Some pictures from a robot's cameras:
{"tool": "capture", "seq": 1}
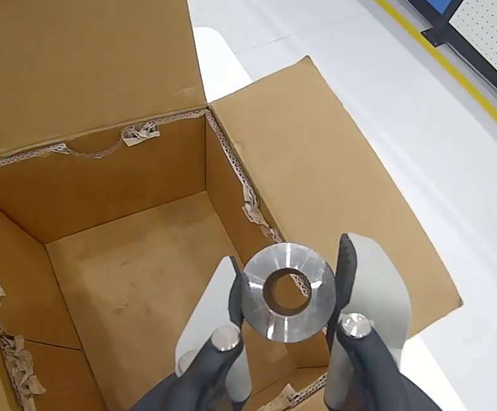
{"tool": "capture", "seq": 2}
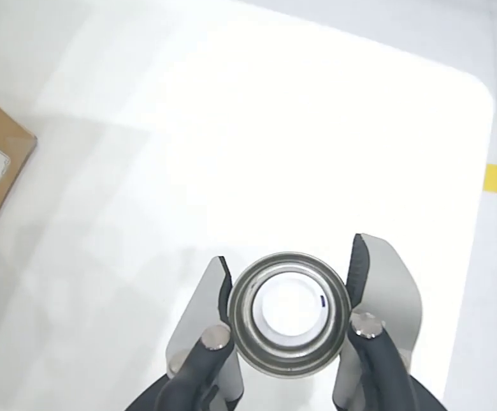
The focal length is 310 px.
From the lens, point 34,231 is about 10 in away.
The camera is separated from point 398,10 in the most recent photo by 45 in.
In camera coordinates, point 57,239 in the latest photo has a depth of 10 in.
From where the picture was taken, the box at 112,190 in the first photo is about 15 in away.
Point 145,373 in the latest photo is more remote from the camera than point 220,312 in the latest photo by 4 in.
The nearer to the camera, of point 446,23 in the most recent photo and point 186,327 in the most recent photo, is point 186,327 in the most recent photo.
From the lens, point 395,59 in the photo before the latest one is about 70 in away.
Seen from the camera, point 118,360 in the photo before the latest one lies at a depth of 14 in.
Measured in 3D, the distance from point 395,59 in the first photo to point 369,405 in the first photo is 82 in.
